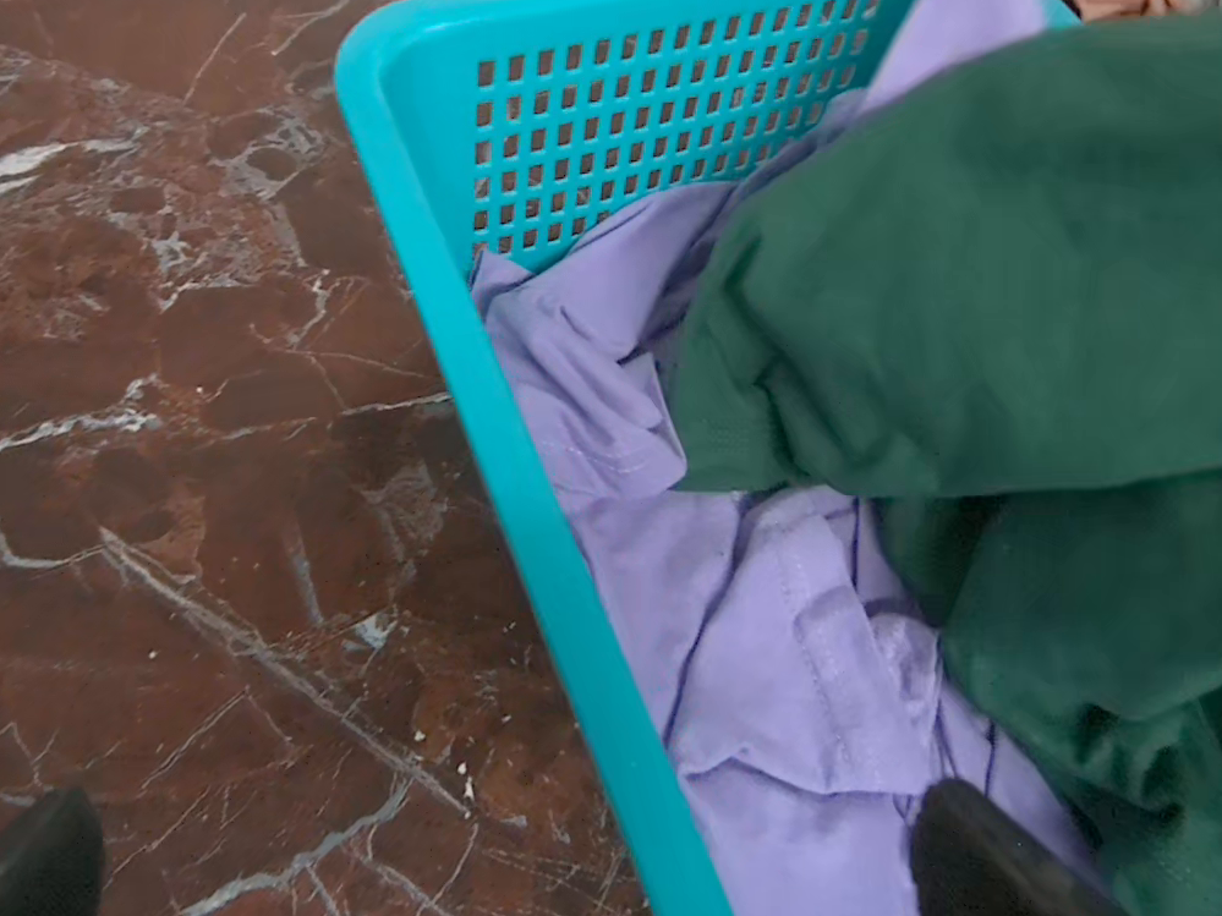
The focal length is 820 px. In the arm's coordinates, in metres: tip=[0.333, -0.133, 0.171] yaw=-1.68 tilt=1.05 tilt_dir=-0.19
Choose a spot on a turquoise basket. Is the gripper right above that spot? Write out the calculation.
Turquoise basket: at (566, 89)
Going straight down, the gripper lands at: (412, 897)
Offset right in the image: about 0.035 m
Offset up in the image: about 0.220 m
Image right, in the arm's axes = (cos(yaw), sin(yaw)) = (cos(-1.68), sin(-1.68)) = (-0.109, -0.994)
Image up, in the arm's axes = (-sin(yaw), cos(yaw)) = (0.994, -0.109)
Move = offset right * image right + offset up * image up = 0.035 * (-0.109, -0.994) + 0.220 * (0.994, -0.109) = (0.215, -0.059) m
Target = tip + move = (0.333, -0.133) + (0.215, -0.059) = (0.548, -0.192) m
Distance to move = sqrt(0.215^2 + (-0.059)^2) = 0.223 m
Lined up (within 0.02 m)? 0.223 >= 0.02, so no
